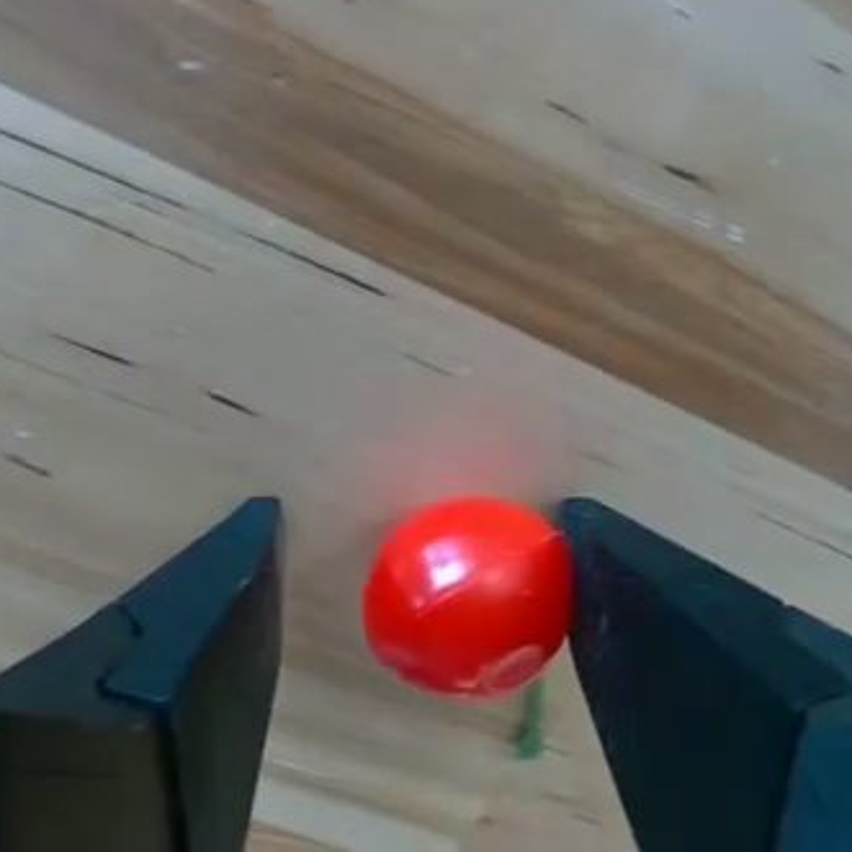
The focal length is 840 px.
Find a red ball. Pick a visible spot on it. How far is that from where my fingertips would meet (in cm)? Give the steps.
Where the fingertips would meet: at (439, 542), depth ~ 11.0 cm
Red ball: at (469, 595), depth ~ 9.1 cm
Forward = object depth - fingertip depth = 9.1 - 11.0 = -1.9 cm
Right of the fingertips ~ 0.2 cm
Down from the fingertips ~ 0.3 cm
Total distance = sqrt(forward**2 + right**2 + down**2) = sqrt((-1.9)**2 + 0.2**2 + 0.3**2) = 1.9 cm
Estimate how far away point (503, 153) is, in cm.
8.4
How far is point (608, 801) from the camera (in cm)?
11.8
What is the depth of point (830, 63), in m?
0.080
